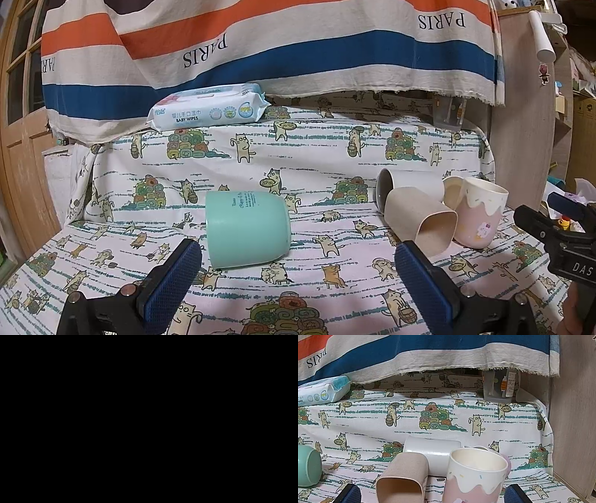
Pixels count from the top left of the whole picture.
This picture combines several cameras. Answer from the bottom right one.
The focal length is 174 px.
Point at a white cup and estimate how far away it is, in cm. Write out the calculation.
Location: (433, 452)
Edge pixels: (429, 475), (432, 439)
Size in pixels = √((432 − 429)² + (475 − 439)²) = 36 px
Real size ≈ 7.4 cm
Distance = focal length × real size ÷ size in pixels = 174 × 7.4 ÷ 36 = 35.8 cm
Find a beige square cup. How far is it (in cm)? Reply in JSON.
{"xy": [403, 487], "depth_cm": 29.0}
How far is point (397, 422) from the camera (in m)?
0.40
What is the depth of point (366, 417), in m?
0.40
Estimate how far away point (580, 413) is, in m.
0.27
